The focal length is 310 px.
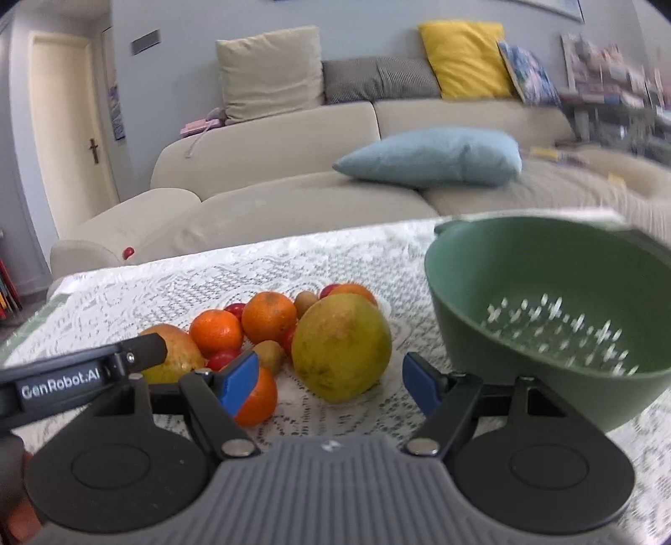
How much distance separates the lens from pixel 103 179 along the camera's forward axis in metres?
2.227

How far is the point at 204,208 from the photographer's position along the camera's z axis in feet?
2.767

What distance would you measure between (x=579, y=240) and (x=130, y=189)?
10.018ft

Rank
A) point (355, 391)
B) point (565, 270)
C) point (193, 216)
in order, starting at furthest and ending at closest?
point (193, 216) → point (565, 270) → point (355, 391)

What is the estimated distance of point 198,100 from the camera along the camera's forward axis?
1.201 metres

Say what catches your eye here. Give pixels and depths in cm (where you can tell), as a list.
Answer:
- green colander [545,315]: 23.1 cm
- orange [256,398]

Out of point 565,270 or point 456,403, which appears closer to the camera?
point 456,403

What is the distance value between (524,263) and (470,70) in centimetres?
125.4

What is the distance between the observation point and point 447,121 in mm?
1085

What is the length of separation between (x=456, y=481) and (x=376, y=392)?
0.531 ft

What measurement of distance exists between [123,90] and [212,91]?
557 millimetres

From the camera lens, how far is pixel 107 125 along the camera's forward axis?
6.745 ft

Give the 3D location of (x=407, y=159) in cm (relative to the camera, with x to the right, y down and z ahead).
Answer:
(17.3, -27.9, 66.3)

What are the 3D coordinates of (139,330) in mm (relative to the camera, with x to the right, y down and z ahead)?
(-225, 56, 316)

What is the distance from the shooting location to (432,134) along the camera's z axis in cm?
67.3

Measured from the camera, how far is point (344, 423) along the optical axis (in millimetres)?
183

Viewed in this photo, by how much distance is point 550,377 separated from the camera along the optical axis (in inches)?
3.67

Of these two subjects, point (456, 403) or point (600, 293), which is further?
point (600, 293)
